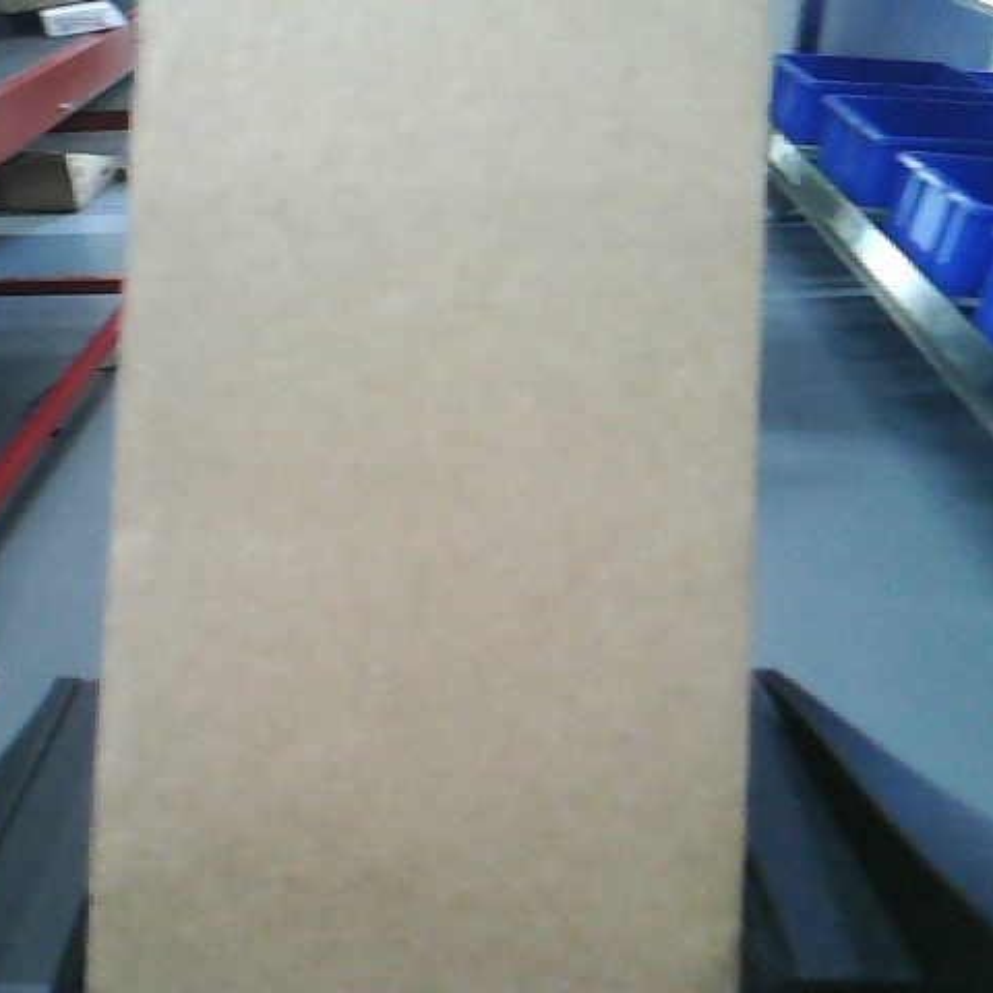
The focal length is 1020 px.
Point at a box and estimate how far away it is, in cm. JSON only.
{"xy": [437, 414], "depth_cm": 7.5}
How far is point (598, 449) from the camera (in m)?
0.075
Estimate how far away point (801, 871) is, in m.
0.079
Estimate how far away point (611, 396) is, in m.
0.075
